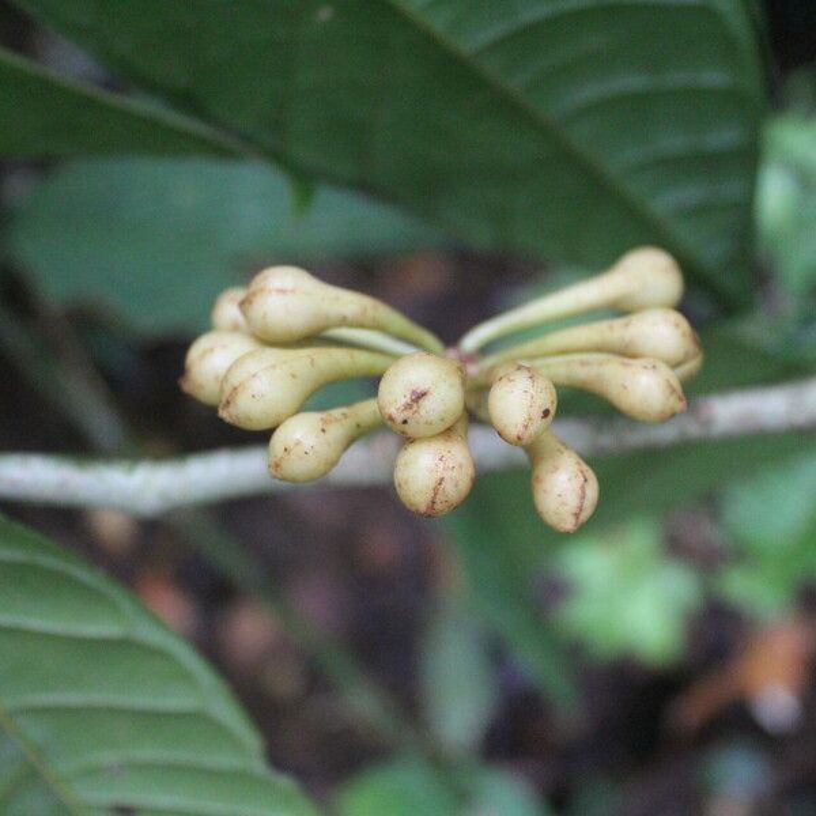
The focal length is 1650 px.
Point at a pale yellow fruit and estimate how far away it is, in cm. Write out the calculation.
Location: (593, 295)
Edge pixels: (460, 342), (677, 268)
Span in the image = √((677 − 460)² + (342 − 268)²) = 229 px
Actual span ≈ 2.6 cm
Distance = focal length × actual span ÷ span in the image = 1650 × 2.6 ÷ 229 = 18.7 cm
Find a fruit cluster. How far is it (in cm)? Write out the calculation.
Location: (442, 382)
Edge pixels: (181, 382), (699, 366)
Span in the image = √((699 − 181)² + (382 − 366)²) = 518 px
Actual span ≈ 5.4 cm
Distance = focal length × actual span ÷ span in the image = 1650 × 5.4 ÷ 518 = 17.2 cm
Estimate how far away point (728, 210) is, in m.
0.225
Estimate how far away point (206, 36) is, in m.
0.188
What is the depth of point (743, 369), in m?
0.242
